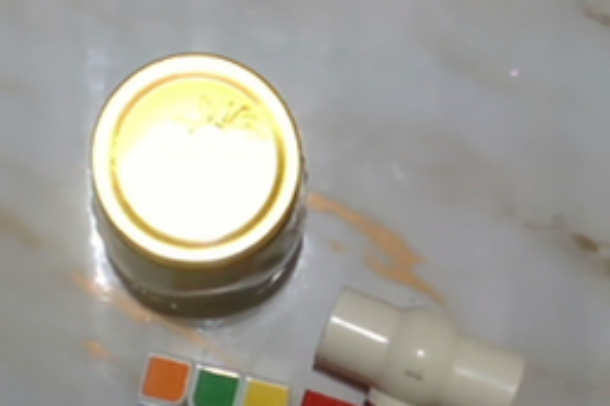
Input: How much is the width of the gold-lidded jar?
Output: ~7.0 cm
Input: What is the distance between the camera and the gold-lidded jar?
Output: ~35.8 cm
